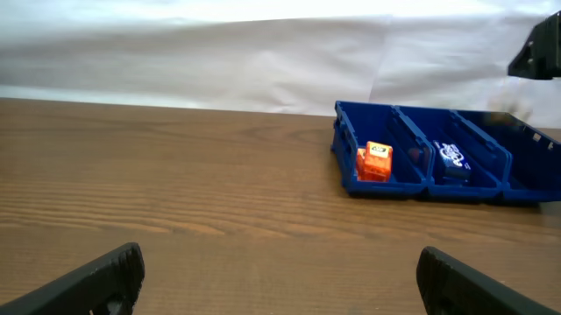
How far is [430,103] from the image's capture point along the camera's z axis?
23.88 inches

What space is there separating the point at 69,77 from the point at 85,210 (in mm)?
397

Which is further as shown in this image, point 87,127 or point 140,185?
point 87,127

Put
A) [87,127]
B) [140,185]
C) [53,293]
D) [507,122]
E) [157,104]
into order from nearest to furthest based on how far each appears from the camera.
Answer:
[53,293] → [140,185] → [507,122] → [87,127] → [157,104]

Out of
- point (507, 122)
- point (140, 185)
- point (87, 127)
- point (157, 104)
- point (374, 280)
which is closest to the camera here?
point (374, 280)

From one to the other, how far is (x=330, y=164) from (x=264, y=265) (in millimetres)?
224

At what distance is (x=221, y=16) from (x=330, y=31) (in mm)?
204

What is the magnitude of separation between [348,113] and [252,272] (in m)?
0.312

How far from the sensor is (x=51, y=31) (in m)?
0.545

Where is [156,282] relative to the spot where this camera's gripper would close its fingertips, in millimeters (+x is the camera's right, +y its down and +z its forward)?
(-113, 83, 174)

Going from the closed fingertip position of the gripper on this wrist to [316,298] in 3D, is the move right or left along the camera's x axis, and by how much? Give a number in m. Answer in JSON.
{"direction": "right", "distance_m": 0.040}

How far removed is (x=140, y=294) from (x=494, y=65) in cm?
70.9

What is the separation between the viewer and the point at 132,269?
0.094 m

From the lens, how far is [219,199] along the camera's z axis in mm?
376

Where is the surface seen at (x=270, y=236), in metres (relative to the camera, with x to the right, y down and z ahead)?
(-0.005, 0.091, 0.328)

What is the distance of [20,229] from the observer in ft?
1.020

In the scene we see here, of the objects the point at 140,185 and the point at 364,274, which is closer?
the point at 364,274

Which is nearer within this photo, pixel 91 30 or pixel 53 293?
pixel 53 293

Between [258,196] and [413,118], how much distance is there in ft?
1.001

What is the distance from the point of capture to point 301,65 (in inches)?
22.24

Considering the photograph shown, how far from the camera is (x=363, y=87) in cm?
58.6

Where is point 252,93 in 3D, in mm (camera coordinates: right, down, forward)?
(-45, -138, 601)

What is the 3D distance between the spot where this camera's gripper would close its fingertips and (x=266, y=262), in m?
0.214

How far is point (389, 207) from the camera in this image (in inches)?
15.11

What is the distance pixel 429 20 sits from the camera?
0.512 m

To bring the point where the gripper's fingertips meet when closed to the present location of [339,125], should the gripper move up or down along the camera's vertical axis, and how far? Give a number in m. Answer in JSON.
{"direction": "up", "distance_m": 0.088}

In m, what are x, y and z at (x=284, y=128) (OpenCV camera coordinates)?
(0.020, -0.060, 0.571)
